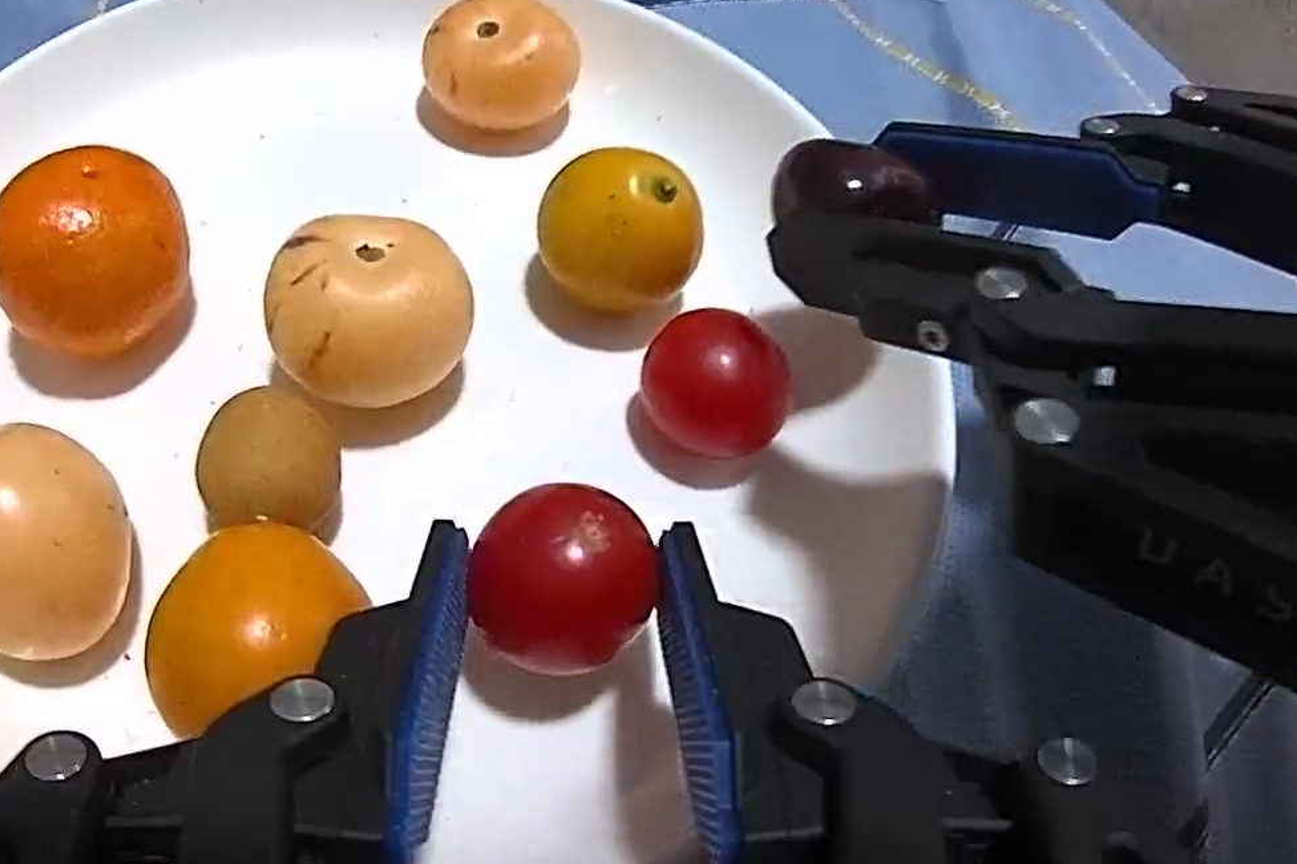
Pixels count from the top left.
The red tomato at pixel (566, 566) appears at a camera distance of 11.0cm.
The red tomato at pixel (566, 566) is approximately 2.8cm in width.
The estimated distance from the white oval plate at pixel (271, 93) to the red tomato at pixel (566, 566) is 17.7cm.
